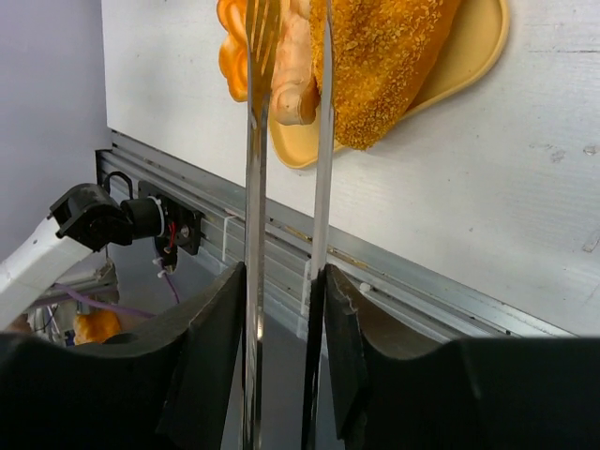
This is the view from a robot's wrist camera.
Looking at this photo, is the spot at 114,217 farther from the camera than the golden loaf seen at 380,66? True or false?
true

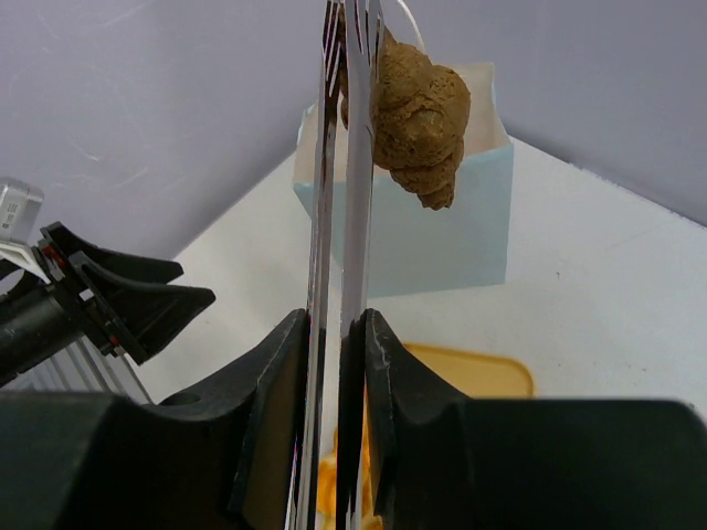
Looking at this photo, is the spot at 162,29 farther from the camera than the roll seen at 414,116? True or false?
true

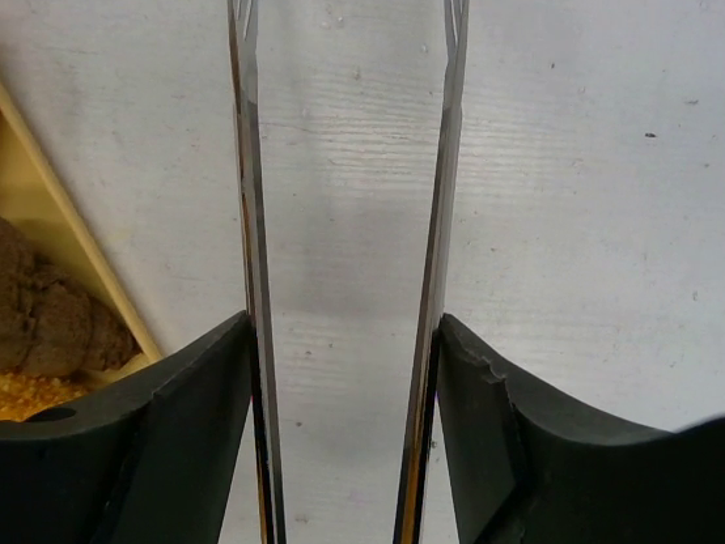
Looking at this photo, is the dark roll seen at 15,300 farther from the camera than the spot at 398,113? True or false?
false

